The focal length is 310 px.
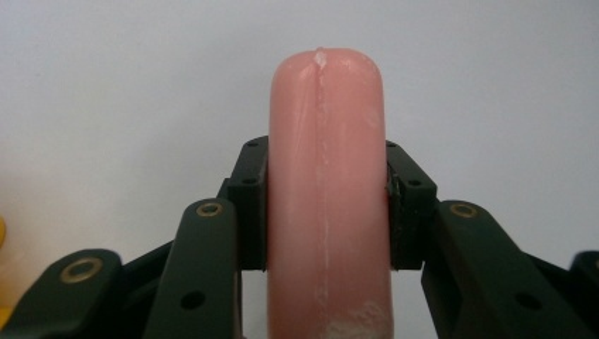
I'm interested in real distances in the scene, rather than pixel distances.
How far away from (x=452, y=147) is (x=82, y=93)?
0.234m

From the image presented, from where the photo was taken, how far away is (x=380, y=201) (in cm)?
8.2

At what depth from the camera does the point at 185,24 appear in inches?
8.22

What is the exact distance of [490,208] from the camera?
177mm

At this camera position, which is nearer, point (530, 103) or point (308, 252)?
point (308, 252)

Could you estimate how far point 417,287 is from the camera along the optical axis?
164mm

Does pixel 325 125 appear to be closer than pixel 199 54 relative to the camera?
Yes

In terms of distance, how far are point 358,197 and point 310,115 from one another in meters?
0.025

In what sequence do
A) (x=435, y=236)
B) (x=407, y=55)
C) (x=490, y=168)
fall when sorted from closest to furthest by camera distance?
(x=435, y=236), (x=490, y=168), (x=407, y=55)

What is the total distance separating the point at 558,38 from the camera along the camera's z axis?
212 millimetres

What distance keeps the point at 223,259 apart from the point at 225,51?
0.176 m

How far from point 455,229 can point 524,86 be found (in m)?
0.189

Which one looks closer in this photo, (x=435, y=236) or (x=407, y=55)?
(x=435, y=236)

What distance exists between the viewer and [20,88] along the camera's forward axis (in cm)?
19.2

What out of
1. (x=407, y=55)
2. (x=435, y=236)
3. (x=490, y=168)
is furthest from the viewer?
(x=407, y=55)

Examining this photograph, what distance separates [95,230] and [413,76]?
8.39 inches

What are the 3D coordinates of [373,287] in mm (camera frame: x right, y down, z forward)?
(19, 29, 76)

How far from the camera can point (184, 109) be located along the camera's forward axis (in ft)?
0.626

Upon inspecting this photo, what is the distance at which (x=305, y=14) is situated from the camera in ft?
0.695

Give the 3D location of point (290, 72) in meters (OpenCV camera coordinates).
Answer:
(-0.002, -0.027, 0.085)

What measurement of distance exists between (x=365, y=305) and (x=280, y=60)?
168 millimetres

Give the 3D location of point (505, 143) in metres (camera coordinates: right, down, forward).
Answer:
(0.129, -0.016, 0.189)

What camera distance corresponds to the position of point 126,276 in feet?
0.208
